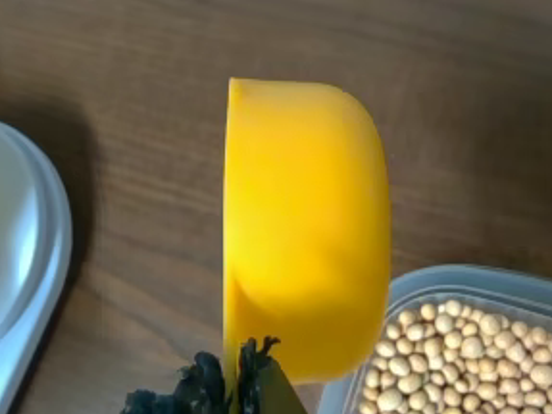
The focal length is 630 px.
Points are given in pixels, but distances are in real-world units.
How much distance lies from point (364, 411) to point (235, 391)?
0.144 meters

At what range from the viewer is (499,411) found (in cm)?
23.4

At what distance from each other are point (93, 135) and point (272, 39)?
4.52 inches

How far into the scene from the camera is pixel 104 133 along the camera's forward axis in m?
0.347

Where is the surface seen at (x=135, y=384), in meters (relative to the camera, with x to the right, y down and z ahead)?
(-0.069, 0.087, 0.303)

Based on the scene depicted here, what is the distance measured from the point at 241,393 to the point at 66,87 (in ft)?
1.025

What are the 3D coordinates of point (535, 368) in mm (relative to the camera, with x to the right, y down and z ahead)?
(91, 57, 233)

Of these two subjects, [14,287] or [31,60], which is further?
[31,60]

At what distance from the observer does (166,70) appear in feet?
1.158

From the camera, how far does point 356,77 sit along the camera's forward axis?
332mm

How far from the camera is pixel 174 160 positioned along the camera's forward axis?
335 mm

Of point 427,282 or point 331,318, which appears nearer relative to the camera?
point 331,318

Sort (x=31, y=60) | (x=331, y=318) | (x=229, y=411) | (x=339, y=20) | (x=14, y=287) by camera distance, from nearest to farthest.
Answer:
(x=229, y=411), (x=331, y=318), (x=14, y=287), (x=339, y=20), (x=31, y=60)

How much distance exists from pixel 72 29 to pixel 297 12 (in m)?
0.140

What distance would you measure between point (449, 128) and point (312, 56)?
8.1 centimetres

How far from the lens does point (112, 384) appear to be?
0.999 ft

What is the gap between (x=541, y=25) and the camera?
324 mm

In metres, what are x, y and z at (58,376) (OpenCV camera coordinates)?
(-0.111, 0.086, 0.310)

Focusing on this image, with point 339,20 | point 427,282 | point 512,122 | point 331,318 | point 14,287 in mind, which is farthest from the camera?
point 339,20

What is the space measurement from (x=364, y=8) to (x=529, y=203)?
13.4cm

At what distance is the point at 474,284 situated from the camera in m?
0.229

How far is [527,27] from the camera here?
0.325 m

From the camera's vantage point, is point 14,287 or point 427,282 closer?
point 427,282
